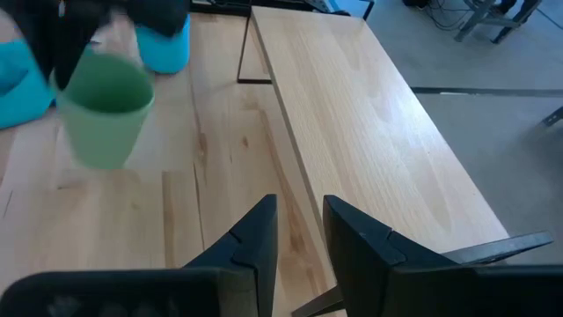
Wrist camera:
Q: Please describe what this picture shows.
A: A black gripper points over a pale wooden surface, with a blurry green cup near something dark at the upper left, blue items behind it, and a grey floor to the right.
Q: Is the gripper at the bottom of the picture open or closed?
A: It is at least partly open, with a gap showing between its two black fingers.
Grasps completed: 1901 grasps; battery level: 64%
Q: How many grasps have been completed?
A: 1901 grasps have been completed.
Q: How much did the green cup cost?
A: I can't tell the cup's price from a photo.
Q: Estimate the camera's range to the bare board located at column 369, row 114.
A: Approximately 0.34 m.
